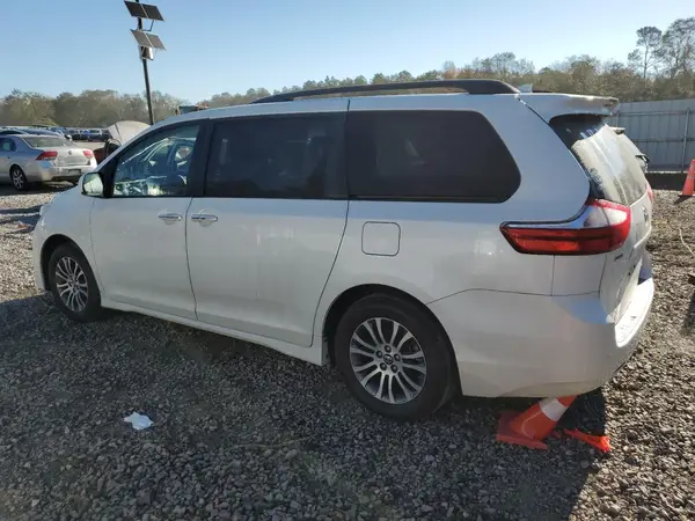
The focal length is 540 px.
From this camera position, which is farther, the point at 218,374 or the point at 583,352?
the point at 218,374

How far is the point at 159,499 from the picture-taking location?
2.51 meters

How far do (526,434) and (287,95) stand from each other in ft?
8.48

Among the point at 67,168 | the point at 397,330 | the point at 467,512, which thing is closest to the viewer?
the point at 467,512

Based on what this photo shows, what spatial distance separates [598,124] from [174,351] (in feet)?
10.9

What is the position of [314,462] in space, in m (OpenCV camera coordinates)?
(-0.17, 1.04, 2.76)

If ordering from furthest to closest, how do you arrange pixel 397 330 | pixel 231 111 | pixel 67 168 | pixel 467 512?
pixel 67 168 > pixel 231 111 > pixel 397 330 > pixel 467 512

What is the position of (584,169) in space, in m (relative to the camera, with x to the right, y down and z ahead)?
(1.12, -0.43, 2.53)

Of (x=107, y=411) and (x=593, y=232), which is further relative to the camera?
(x=107, y=411)

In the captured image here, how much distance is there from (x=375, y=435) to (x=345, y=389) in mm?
568

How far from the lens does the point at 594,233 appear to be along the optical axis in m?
2.43

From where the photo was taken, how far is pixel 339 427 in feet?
10.1

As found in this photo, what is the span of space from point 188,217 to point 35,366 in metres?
1.64

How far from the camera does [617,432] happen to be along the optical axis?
2.95 metres

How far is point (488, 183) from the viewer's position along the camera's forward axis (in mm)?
2652

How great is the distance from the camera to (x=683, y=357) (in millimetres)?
3779

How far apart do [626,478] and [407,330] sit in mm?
1265

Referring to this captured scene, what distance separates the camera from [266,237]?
10.8 ft

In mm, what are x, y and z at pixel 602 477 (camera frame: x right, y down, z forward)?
(1239, 1054, 2600)

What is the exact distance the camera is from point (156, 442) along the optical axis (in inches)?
116

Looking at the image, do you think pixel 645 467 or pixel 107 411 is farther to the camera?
pixel 107 411

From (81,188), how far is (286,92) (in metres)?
1.96

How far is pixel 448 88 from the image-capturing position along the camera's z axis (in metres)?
2.99
